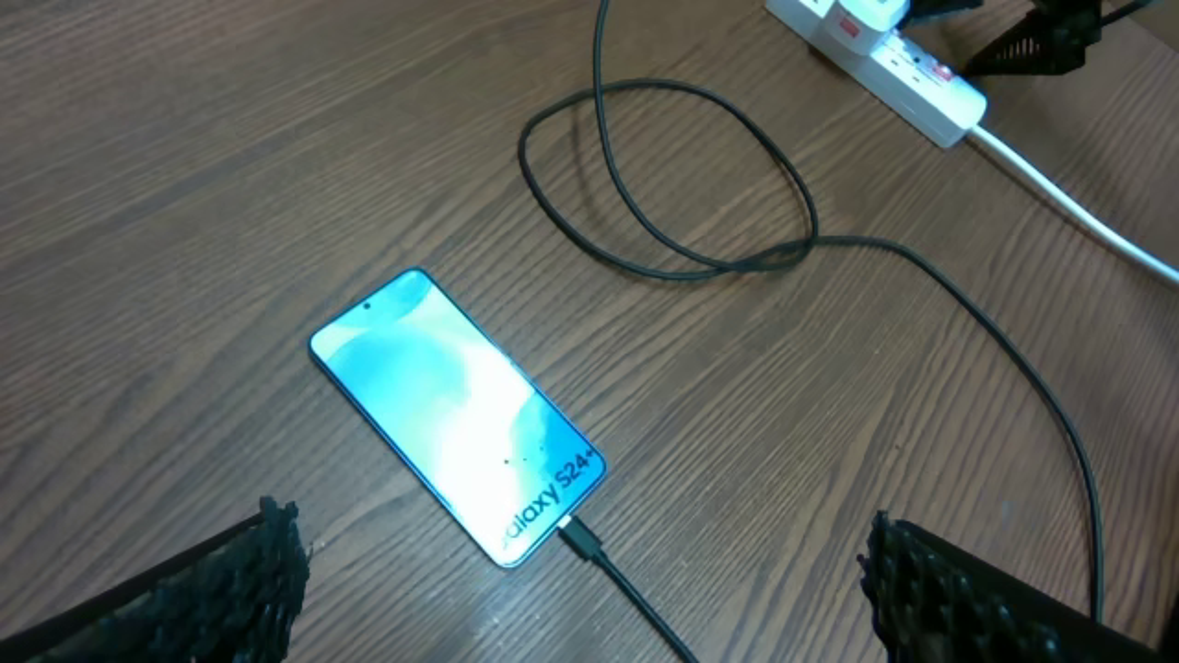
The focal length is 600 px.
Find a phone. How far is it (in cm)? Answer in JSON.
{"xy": [452, 404], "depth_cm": 31.0}
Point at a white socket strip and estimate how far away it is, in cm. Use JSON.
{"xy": [903, 74], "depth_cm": 49.0}
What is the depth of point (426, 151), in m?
0.384
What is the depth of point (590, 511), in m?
0.311
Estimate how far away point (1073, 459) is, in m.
0.391
